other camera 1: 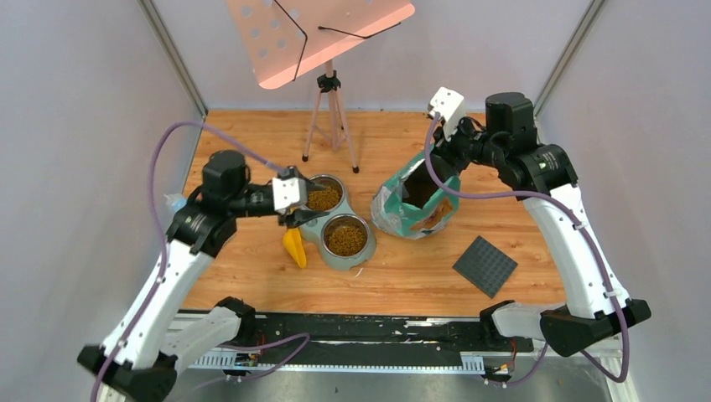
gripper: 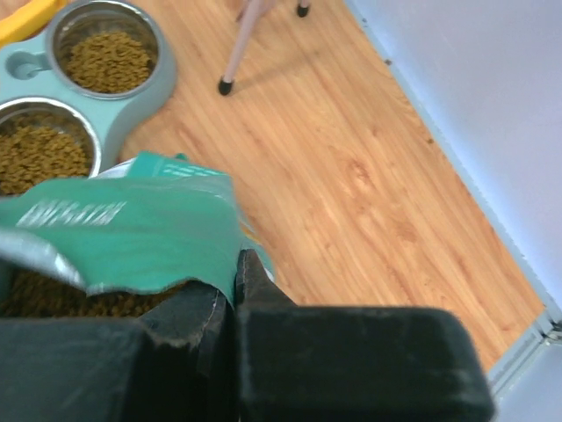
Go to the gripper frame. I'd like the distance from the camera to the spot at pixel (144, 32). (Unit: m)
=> Maybe 0.461 m.
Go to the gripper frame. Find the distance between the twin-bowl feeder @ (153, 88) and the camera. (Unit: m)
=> 0.446 m.
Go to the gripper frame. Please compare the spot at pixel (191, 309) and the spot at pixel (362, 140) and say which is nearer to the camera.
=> The spot at pixel (191, 309).
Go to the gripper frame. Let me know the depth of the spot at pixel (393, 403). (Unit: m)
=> 0.030 m from the camera.
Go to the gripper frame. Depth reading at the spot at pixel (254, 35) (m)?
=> It's roughly 0.553 m from the lens.
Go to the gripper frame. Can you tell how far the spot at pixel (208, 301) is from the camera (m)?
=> 0.091 m or so.
